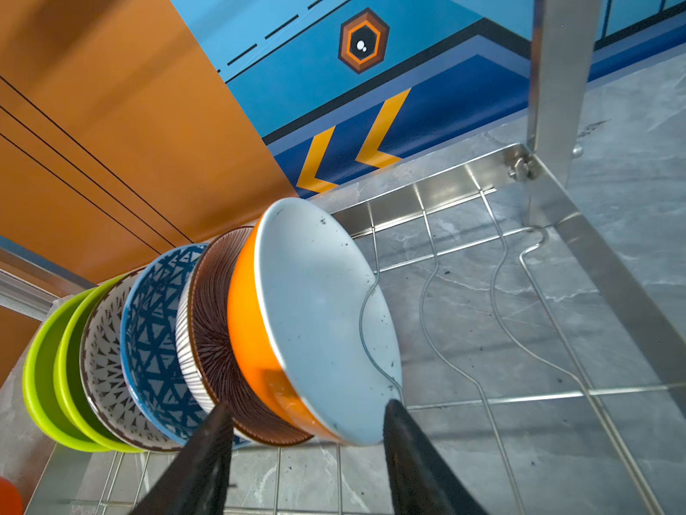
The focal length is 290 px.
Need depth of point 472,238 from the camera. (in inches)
Around 9.5 in.
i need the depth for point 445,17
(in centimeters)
Around 25.9 cm.
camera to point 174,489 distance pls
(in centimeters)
Around 5.8 cm.
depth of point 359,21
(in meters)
Around 0.254 m.
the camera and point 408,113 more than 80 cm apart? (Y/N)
N.
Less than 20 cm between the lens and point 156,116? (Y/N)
N.
